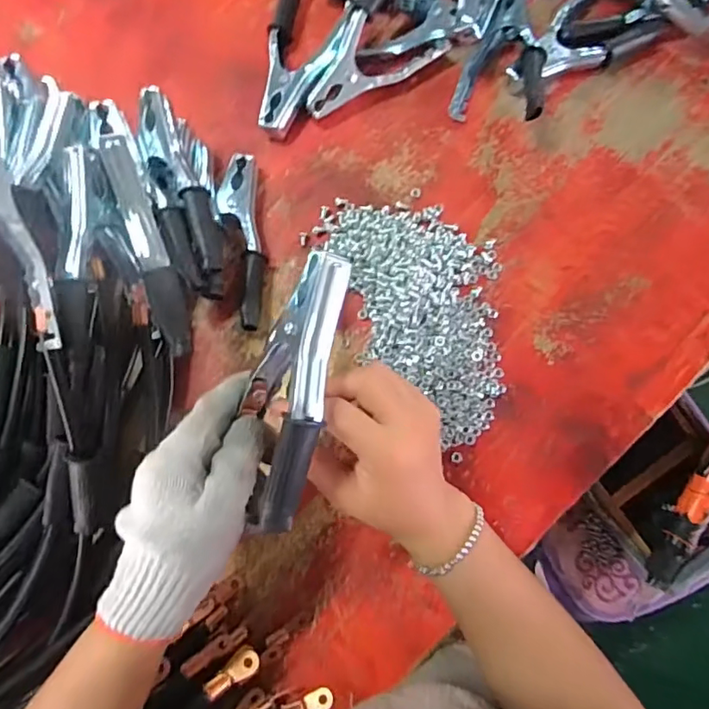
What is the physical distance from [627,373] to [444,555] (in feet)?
0.730

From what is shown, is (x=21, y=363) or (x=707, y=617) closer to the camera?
(x=21, y=363)

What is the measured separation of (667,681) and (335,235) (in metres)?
1.438

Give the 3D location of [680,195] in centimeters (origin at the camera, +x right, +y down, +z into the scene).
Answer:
(28.7, -14.0, 45.7)

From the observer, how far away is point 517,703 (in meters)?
0.343

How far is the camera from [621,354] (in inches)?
16.94

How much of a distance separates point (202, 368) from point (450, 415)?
0.204m

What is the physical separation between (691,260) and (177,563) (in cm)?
44.7

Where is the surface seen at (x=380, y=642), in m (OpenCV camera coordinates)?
(0.021, 0.217, 0.398)

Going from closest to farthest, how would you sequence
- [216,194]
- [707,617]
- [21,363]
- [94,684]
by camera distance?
[94,684]
[21,363]
[216,194]
[707,617]

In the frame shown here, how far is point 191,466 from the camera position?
298mm

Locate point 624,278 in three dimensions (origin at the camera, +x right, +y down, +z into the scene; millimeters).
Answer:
(230, -65, 443)

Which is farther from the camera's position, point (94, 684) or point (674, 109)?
point (674, 109)

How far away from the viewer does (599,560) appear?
2.300 ft

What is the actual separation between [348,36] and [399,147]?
98mm

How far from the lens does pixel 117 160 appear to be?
358 mm

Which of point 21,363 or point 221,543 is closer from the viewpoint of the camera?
point 221,543

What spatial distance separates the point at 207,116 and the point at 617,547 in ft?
2.321

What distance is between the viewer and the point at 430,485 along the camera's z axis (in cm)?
32.2

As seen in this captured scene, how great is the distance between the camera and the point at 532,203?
0.461 m

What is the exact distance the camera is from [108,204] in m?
0.373

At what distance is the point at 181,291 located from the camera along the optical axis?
0.371m

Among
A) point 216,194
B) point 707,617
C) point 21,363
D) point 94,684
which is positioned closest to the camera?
point 94,684
